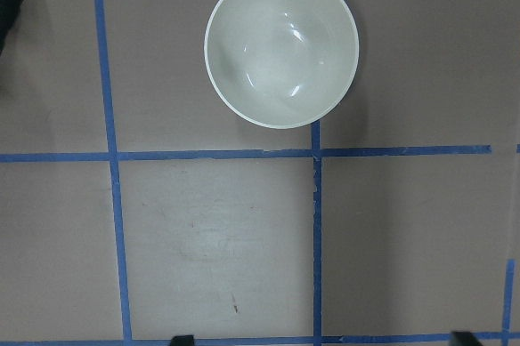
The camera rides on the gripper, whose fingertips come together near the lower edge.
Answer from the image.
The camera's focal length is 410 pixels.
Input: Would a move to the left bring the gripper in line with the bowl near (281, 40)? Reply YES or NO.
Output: YES
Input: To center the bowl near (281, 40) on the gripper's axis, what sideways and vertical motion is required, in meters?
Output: left 0.02 / up 0.19
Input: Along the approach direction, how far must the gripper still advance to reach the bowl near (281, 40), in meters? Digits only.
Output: 0.33
